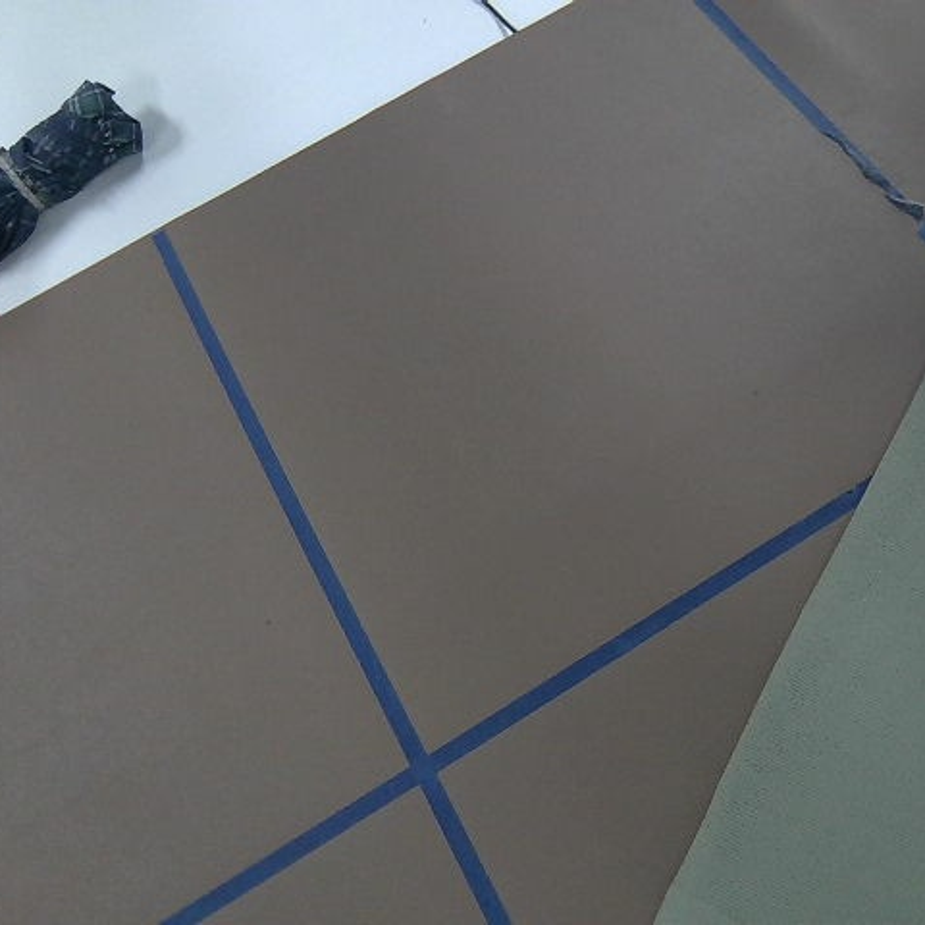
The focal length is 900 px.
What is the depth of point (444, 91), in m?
0.62
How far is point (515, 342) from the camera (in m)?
0.54
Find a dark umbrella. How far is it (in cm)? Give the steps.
Location: (91, 133)
Endpoints: (7, 150), (50, 205)
Apparent size = √((50 - 7)² + (205 - 150)²) = 70 px
Real size ≈ 5.5 cm
Distance from the camera = focal length × real size / apparent size = 900 × 5.5 / 70 = 70.7 cm
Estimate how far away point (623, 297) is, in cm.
54.0
